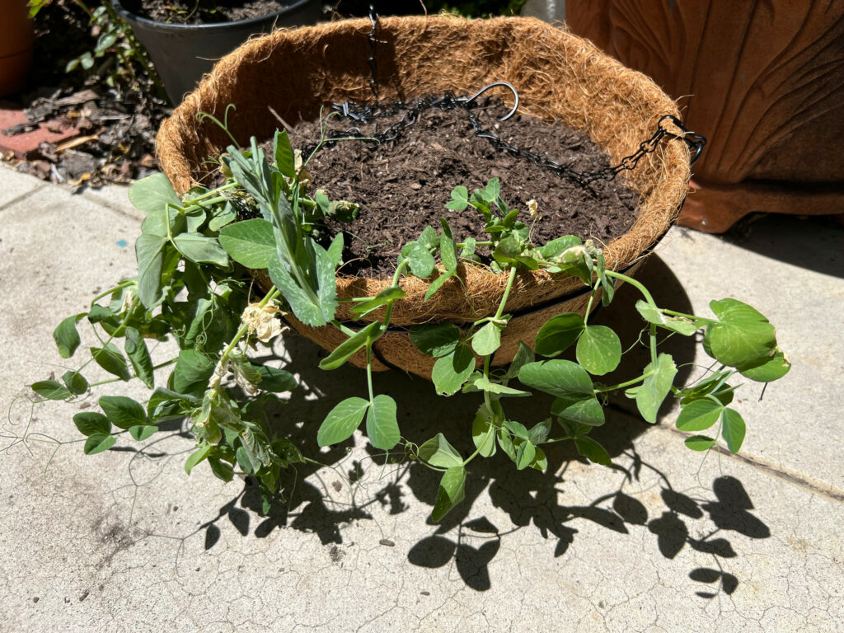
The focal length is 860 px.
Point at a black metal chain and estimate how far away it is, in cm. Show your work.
Pixel: (494, 138)
Edges: (331, 105), (696, 159)
Span in pixels = √((696 - 331)² + (159 - 105)²) = 369 px
Real span ≈ 26.9 cm
Depth = focal length · real span / span in pixels = 860 · 26.9 / 369 = 62.7 cm
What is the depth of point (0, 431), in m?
0.570
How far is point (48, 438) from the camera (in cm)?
56.4
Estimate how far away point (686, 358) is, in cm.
58.6
